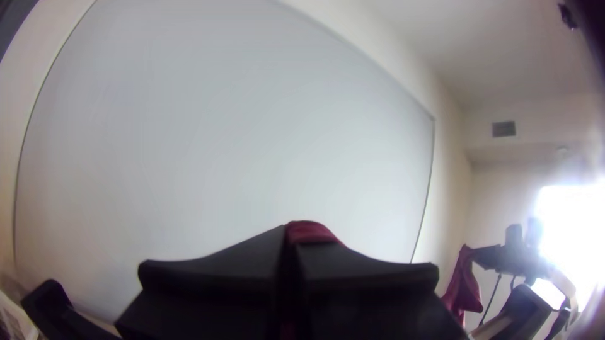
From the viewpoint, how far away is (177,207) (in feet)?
1.772

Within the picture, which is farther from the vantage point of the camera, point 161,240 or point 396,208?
point 396,208

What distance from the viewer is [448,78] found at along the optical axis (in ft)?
3.606

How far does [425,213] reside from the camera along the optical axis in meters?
1.073

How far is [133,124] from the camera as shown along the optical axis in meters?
0.481

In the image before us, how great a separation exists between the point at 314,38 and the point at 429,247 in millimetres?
1354

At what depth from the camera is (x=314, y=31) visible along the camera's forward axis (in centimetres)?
71.9

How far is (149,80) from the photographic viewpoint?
49.1 centimetres

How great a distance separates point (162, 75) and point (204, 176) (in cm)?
32.7

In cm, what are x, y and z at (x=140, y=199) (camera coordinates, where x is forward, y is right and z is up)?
(49.3, -40.1, -6.8)

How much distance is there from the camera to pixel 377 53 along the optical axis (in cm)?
87.3

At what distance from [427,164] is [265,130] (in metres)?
0.975

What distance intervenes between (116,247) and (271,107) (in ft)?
2.097

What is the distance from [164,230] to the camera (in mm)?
522

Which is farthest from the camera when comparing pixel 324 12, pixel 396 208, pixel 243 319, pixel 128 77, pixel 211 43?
pixel 396 208

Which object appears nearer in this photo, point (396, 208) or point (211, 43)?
point (211, 43)

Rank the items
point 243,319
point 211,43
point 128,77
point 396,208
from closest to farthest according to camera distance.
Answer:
point 243,319 → point 128,77 → point 211,43 → point 396,208

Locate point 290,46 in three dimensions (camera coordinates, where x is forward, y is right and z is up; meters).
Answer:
(0.678, 0.011, 0.455)

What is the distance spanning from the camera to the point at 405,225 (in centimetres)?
98.2

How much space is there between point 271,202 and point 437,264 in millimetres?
1394

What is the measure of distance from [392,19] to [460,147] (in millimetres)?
1141

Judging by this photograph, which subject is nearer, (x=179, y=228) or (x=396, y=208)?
(x=179, y=228)

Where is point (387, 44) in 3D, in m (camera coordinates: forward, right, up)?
(0.915, 0.530, 0.689)
